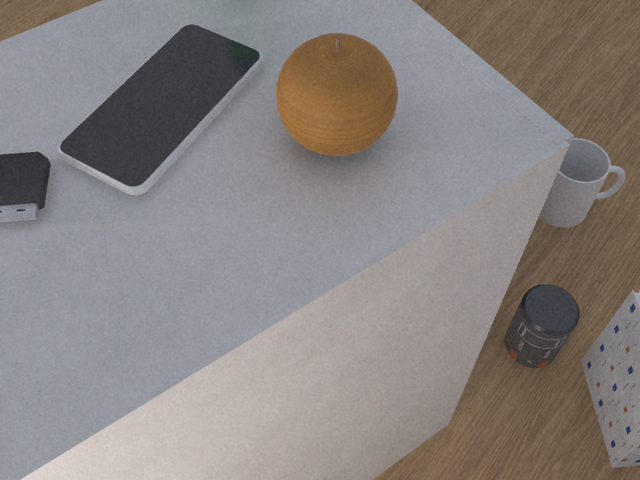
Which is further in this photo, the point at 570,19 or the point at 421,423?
the point at 570,19

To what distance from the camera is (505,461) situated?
2.960 ft

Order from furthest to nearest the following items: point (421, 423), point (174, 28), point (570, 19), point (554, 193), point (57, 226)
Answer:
point (570, 19) → point (554, 193) → point (421, 423) → point (174, 28) → point (57, 226)

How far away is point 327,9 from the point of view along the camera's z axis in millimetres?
546

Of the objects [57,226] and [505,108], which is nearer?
[57,226]

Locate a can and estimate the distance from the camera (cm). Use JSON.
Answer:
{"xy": [542, 326], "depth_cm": 88.6}

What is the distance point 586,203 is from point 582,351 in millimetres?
225

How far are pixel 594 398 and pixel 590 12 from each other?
0.815 metres

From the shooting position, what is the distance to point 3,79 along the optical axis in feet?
1.657

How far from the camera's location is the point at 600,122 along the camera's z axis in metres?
1.225

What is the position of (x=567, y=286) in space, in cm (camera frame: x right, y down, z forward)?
(36.7, 6.9, 104.4)

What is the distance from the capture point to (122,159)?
17.80 inches

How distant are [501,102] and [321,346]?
8.22 inches

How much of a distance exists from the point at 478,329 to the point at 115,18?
42.1 cm

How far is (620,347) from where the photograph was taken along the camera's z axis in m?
0.852

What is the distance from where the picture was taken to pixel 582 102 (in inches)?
49.32

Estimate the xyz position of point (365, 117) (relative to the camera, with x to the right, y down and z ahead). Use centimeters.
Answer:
(2.7, -7.2, 41.5)

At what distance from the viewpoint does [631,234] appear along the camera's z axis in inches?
43.12
